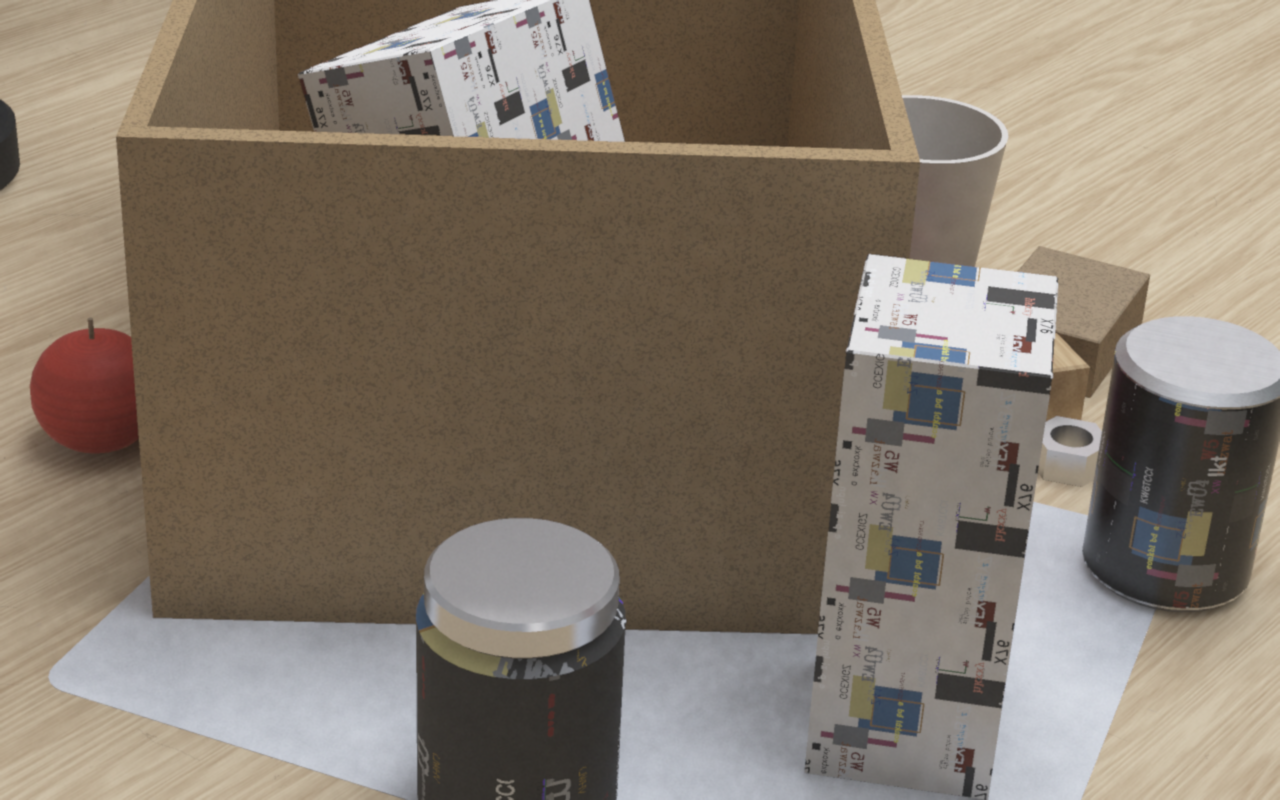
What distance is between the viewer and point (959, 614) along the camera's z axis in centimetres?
87.2

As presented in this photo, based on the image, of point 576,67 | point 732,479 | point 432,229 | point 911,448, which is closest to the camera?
point 911,448

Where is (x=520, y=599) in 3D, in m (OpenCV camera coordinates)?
(-0.042, 0.070, 0.830)

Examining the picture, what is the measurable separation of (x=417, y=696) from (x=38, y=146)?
63.7 centimetres

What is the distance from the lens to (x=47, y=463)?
3.580 feet

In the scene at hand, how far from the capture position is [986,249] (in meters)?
1.320

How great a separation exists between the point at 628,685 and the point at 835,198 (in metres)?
0.219

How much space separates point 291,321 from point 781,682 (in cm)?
24.8

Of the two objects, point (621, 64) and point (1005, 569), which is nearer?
point (1005, 569)

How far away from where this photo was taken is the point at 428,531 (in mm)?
972

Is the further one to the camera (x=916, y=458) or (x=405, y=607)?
(x=405, y=607)

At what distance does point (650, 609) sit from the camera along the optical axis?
3.259 feet

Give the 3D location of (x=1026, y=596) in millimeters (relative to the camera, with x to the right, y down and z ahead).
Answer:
(168, 86, 1032)

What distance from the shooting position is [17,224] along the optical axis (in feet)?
4.254

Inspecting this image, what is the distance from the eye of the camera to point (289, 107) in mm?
1296

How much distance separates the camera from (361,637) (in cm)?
98.6

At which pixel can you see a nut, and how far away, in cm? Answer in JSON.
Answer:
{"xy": [1069, 451], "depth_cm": 110.6}

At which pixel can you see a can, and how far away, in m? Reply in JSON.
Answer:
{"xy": [1184, 463], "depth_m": 0.985}

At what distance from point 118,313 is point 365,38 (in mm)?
201
